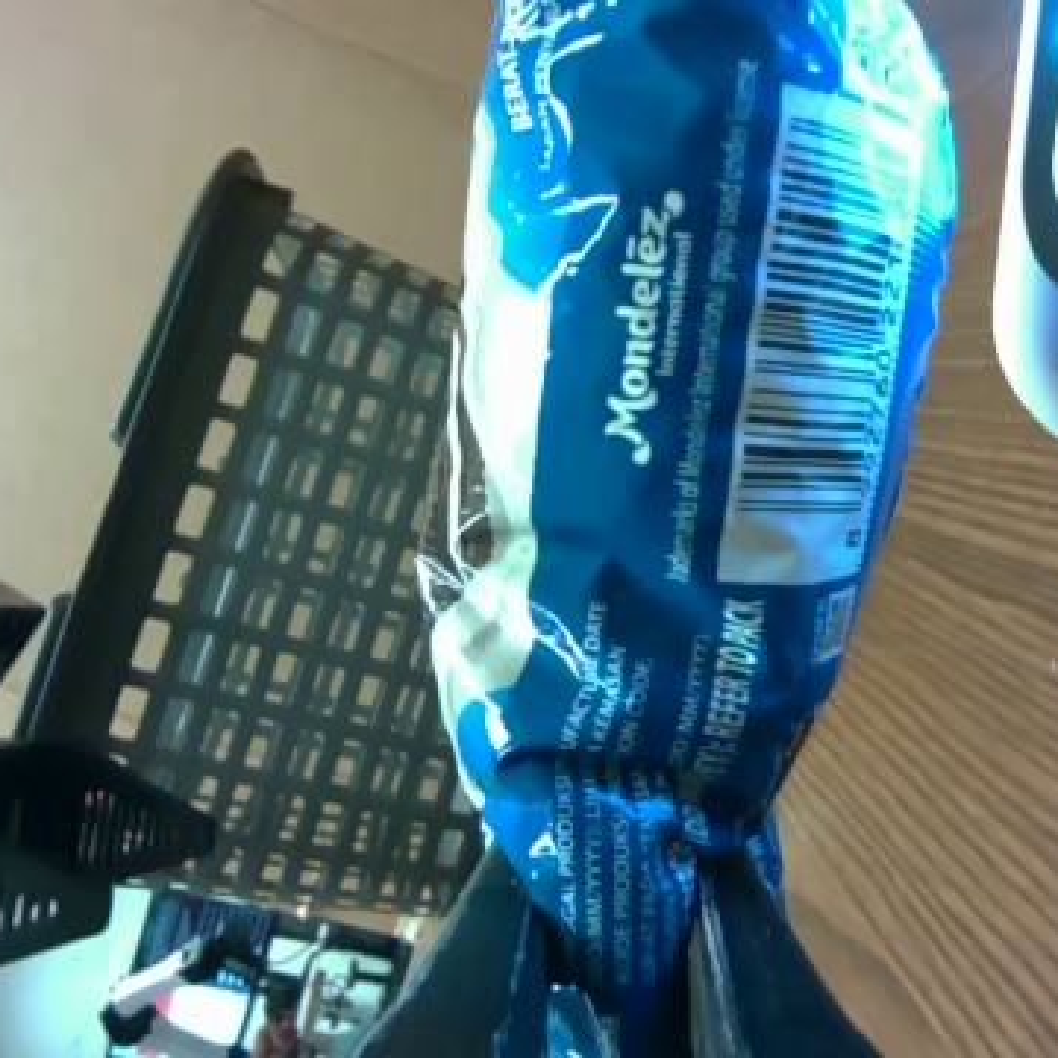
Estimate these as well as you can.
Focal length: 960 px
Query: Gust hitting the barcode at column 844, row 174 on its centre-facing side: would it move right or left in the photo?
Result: right
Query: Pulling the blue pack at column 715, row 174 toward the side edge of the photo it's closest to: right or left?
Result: right
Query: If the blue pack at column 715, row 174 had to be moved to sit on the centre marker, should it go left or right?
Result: left
